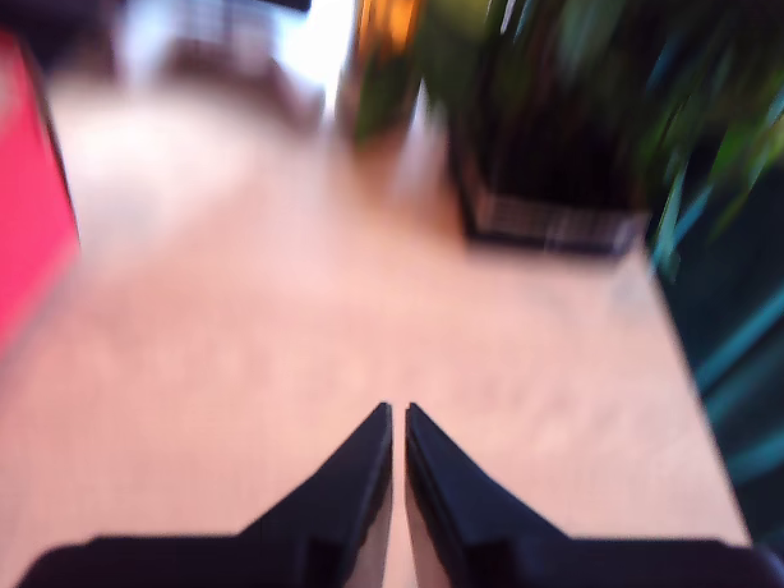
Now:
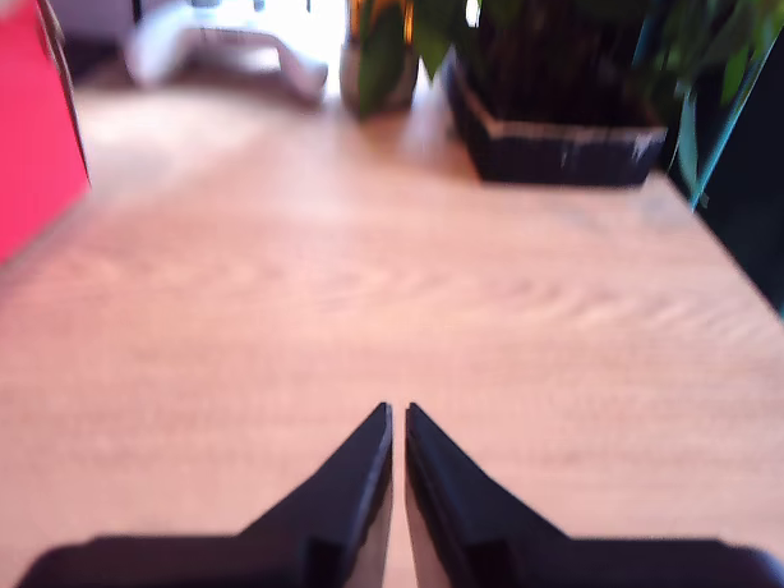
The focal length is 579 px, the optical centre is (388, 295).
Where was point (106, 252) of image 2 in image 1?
[98, 325]
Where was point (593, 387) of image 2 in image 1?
hidden
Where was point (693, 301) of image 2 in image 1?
[641, 411]
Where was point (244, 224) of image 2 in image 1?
[233, 292]
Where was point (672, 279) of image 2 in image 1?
[626, 383]
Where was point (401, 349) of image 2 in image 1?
hidden
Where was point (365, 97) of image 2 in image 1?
[363, 130]
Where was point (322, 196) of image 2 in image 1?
[311, 256]
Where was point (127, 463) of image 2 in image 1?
hidden
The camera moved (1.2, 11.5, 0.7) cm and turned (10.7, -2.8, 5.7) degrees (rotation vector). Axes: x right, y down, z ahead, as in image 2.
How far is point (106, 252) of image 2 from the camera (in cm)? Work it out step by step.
In image 1: (98, 325)
Lens distortion: small
Corrected for the turn = (98, 325) rotated by (-10.7, 2.8, -5.7) degrees = (134, 462)
Shift in y = 462 - 252 = 210 px
Pixels from centre = 462 - 295 = 167 px
Depth = (focal length · move down - pixels from centre · move ahead) / shift = (579 · 11.5 - 167 · 0.7) / 210 = (6658.5 - 116.9) / 210 = 6541.6 / 210 = 31.2 cm
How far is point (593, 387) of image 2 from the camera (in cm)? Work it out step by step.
In image 1: hidden, so can't triangulate
Depth by eye ≈ 26.6 cm
